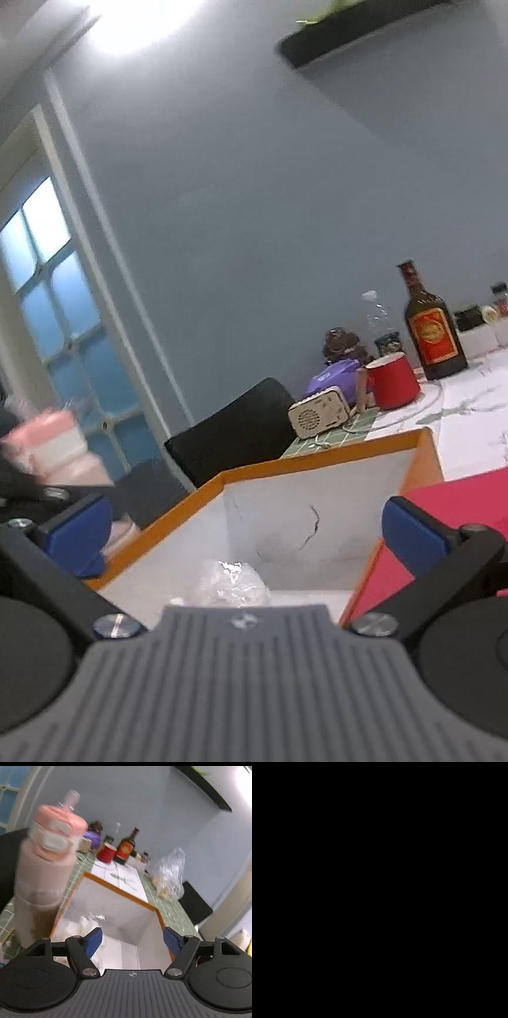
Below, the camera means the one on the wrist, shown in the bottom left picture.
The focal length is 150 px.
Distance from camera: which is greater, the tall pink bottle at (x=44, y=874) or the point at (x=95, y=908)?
The point at (x=95, y=908).
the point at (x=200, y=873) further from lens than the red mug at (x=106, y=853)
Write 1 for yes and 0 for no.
1
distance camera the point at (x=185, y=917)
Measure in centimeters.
74.5 cm.
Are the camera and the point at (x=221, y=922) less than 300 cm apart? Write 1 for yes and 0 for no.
1
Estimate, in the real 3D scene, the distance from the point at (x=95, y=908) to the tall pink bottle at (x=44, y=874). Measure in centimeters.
22.5 cm.
